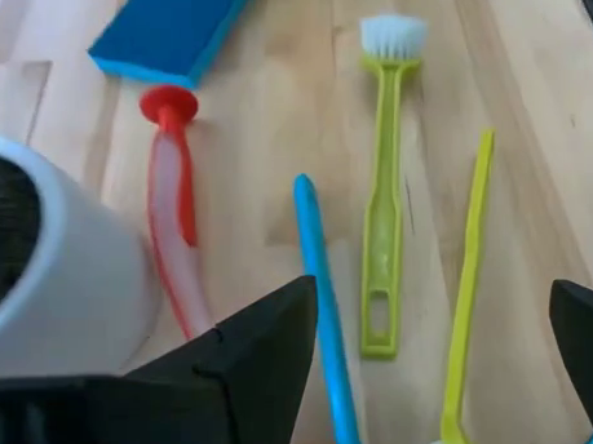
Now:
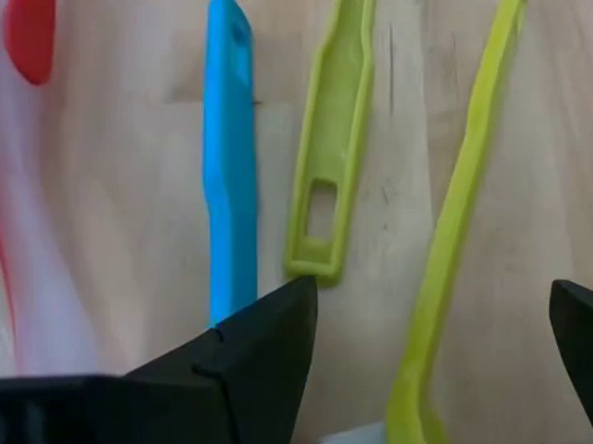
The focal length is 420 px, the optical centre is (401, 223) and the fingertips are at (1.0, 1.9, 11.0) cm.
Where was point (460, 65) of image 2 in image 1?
[454, 200]
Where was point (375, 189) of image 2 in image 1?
[410, 291]
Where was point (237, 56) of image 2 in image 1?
[312, 215]
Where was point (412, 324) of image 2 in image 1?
[446, 377]
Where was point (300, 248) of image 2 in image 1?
[370, 337]
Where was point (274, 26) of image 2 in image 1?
[329, 187]
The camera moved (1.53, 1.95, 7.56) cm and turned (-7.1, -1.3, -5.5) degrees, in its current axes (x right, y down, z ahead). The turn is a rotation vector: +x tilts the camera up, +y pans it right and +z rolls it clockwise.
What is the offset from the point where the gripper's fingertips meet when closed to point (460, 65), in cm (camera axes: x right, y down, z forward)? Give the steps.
Match in image 1: (454, 200)
Lens distortion: small
Without the rotation = (454, 200) rotated by (7.1, 1.3, 5.5) degrees = (469, 153)
Shift in y = 153 - 65 = 88 px
Pixels from centre = 153 - 223 = -70 px
Depth = (focal length * move down - pixels from centre * move ahead) / shift = (420 * 1.95 - (-70) * 7.56) / 88 = (819 - (-529.2)) / 88 = 1348.2 / 88 = 15.3 cm
Right of the camera = (x - centre x) * depth / focal length = (460 - 401) * 15.3 / 420 = 2.1 cm
Down from the camera = (y - centre y) * depth / focal length = (65 - 223) * 15.3 / 420 = -5.8 cm
Offset = (right, down, depth) - fingertips = (2.1, -5.8, 15.3) - (1.0, 1.9, 11.0) = (1.1, -7.7, 4.3) cm
Would closing now pinch that exact spot? no
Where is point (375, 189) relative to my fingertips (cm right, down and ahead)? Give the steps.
Match in image 1: (410, 291)
Lens distortion: small
Without the rotation = (410, 291) rotated by (7.1, 1.3, 5.5) degrees = (415, 239)
Shift in y = 239 - 189 = 50 px
Pixels from centre = 239 - 223 = 16 px
Depth = (focal length * move down - pixels from centre * move ahead) / shift = (420 * 1.95 - 16 * 7.56) / 50 = (819 - 120.96) / 50 = 698.04 / 50 = 14.0 cm
Right of the camera = (x - centre x) * depth / focal length = (375 - 401) * 14.0 / 420 = -0.9 cm
Down from the camera = (y - centre y) * depth / focal length = (189 - 223) * 14.0 / 420 = -1.1 cm
Offset = (right, down, depth) - fingertips = (-0.9, -1.1, 14.0) - (1.0, 1.9, 11.0) = (-1.9, -3.0, 3.0) cm
Would closing now pinch that exact spot? no
